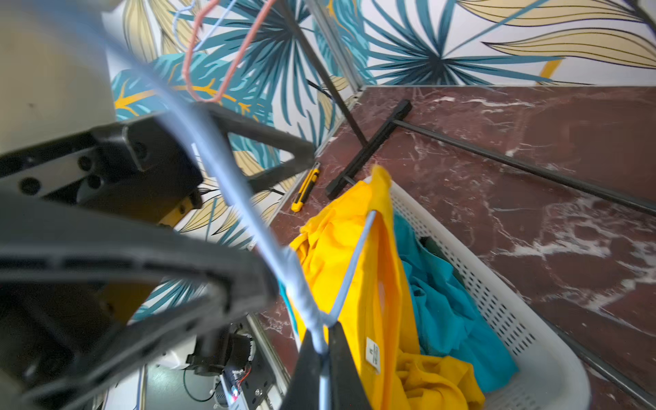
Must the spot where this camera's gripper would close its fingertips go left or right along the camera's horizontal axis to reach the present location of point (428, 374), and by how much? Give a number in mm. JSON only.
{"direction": "right", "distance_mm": 107}

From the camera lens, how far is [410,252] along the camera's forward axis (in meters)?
0.351

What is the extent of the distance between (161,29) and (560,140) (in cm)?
78.7

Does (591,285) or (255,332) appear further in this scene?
(255,332)

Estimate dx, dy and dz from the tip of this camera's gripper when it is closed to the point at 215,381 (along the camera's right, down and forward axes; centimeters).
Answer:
(-24.8, 33.4, 43.4)

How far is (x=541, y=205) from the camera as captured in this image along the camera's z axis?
13.97 inches

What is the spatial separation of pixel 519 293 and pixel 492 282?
113mm

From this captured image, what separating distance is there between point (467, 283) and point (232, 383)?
51.1 cm

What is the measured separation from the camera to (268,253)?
0.212 feet

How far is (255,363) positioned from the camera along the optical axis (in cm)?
49.2

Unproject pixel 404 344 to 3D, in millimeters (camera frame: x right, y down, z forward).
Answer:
(96, 155, 268)

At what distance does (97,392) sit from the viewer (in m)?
0.069

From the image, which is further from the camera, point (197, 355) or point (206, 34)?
point (206, 34)

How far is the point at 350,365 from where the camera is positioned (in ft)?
0.231

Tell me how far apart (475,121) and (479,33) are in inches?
6.32

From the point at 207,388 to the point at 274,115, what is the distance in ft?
2.229

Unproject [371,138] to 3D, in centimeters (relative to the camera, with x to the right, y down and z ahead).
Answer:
(13.5, -16.5, 63.8)

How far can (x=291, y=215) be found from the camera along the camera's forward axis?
669 millimetres

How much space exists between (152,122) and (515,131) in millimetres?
553

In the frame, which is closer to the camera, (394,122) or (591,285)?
(591,285)

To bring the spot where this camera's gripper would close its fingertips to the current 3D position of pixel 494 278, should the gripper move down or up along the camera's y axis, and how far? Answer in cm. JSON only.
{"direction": "down", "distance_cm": 2.9}

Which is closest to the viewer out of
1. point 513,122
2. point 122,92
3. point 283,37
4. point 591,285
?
point 591,285

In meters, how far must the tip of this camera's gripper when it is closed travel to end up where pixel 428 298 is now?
0.252

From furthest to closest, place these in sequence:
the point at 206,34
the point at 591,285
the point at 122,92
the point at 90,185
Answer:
the point at 206,34, the point at 122,92, the point at 591,285, the point at 90,185

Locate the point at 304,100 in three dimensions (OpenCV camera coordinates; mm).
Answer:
(-59, -306, 745)

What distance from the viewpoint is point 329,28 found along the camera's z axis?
0.692 m

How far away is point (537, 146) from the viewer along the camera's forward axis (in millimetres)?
396
